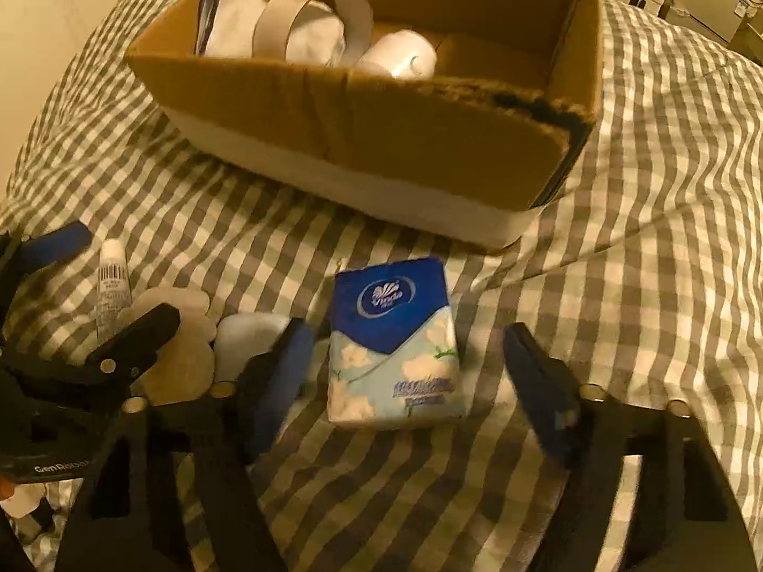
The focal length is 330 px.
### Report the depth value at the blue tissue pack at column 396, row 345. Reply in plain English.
Depth: 5.1 in.

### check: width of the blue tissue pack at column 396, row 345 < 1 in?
No

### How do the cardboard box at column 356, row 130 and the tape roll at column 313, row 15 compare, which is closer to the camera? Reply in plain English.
Pretty sure it's the cardboard box.

